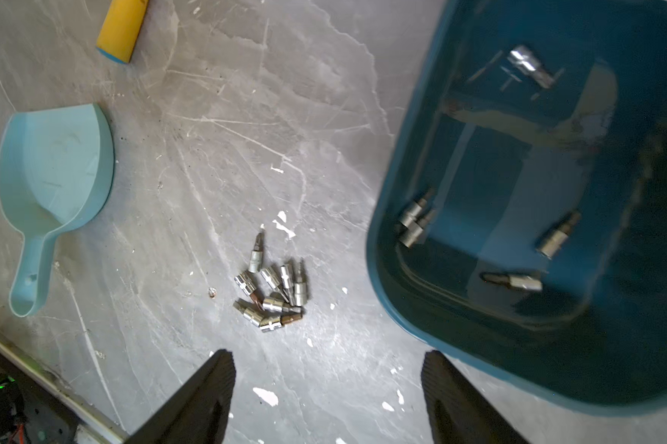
To move the dark teal storage box seen at 521,152 farther from the frame's centre, would a right or left pan of the camera help? left
To tow the dark teal storage box seen at 521,152 further from the centre of the photo, which side of it should the rope be tied to, right or left? right
